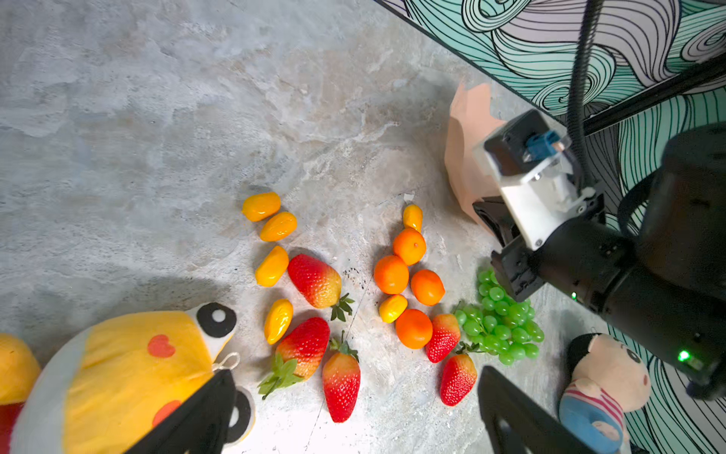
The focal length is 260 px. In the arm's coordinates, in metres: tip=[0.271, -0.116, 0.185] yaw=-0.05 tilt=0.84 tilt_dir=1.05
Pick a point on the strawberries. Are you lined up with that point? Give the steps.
Strawberries: at (314, 280)
Where the gripper would land if lowered straight down: (275, 337)
Error right in the image ≈ 0.033 m
Error up in the image ≈ 0.049 m
Image right, in the arm's axes = (cos(yaw), sin(yaw)) = (cos(-0.05), sin(-0.05)) = (0.999, -0.050)
Image up, in the arm's axes = (-sin(yaw), cos(yaw)) = (0.050, 0.999)
Move = error right * image right + error up * image up = 0.033 * (0.999, -0.050) + 0.049 * (0.050, 0.999) = (0.035, 0.047) m
Target = tip + move = (0.271, -0.116) + (0.035, 0.047) = (0.306, -0.069) m
Distance to move = sqrt(0.035^2 + 0.047^2) = 0.059 m
Lined up (within 0.02 m)? 0.059 >= 0.02, so no
